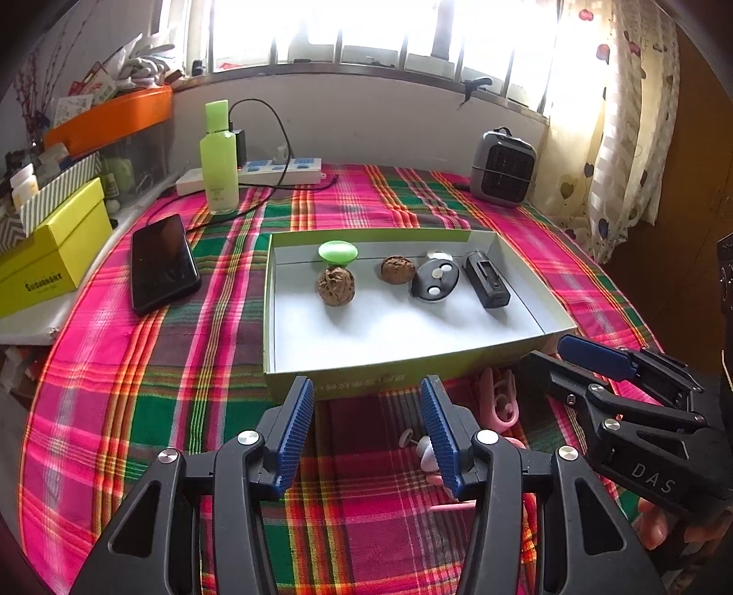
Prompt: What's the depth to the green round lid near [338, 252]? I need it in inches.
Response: About 8.9 inches

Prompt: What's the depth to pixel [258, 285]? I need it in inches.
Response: About 9.2 inches

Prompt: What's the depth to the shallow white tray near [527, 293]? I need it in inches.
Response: About 9.8 inches

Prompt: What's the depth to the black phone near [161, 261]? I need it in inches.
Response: About 9.1 inches

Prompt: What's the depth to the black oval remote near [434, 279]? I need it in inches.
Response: About 9.3 inches

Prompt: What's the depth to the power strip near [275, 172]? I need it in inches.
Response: About 15.2 inches

